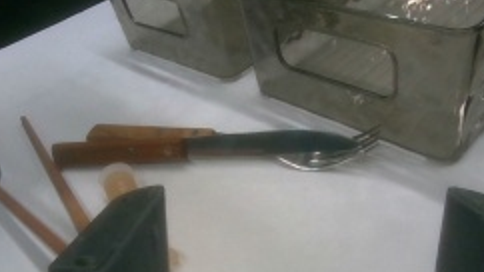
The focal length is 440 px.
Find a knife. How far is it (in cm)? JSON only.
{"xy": [271, 143], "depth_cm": 25.8}
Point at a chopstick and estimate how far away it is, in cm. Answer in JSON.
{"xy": [77, 211], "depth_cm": 26.2}
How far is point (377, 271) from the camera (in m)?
0.195
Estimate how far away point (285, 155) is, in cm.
25.8
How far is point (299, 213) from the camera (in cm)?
22.8
